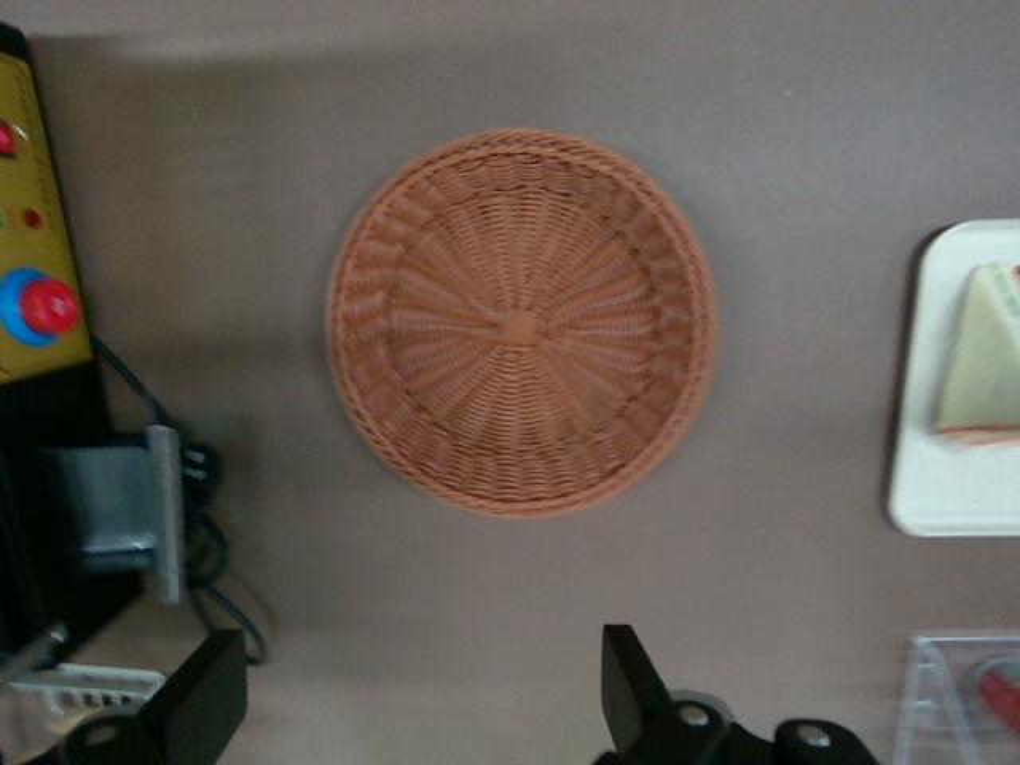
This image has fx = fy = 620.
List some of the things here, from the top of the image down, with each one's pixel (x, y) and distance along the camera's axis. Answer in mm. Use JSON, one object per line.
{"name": "red object", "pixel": [47, 305], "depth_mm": 460}
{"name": "brown wicker basket", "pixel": [520, 322], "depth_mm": 503}
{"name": "yellow control box", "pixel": [43, 329], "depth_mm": 459}
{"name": "cake slice", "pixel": [979, 404], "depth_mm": 495}
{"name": "white rectangular tray", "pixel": [937, 486], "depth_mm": 530}
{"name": "clear plastic container", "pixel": [945, 719], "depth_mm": 583}

